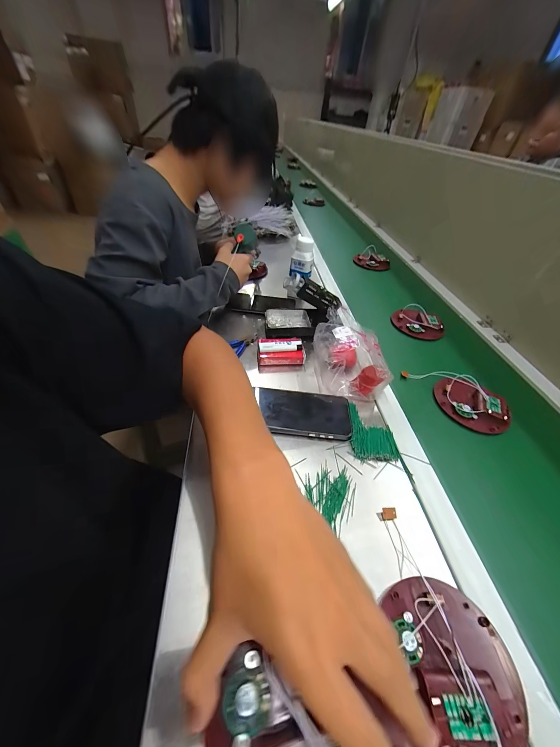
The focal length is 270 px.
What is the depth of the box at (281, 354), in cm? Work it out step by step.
Edge pixels: (257, 352), (305, 352)
True span across the view ≈ 9.0 cm
Apparent span = 305 - 257 = 48 px
Depth = focal length × true span / apparent span = 270 × 9.0 / 48 = 50.6 cm
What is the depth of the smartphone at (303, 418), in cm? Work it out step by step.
Edge pixels: (260, 409), (350, 420)
True span across the view ≈ 14.3 cm
Apparent span = √((350 - 260)² + (420 - 409)²) = 91 px
Depth = focal length × true span / apparent span = 270 × 14.3 / 91 = 42.4 cm
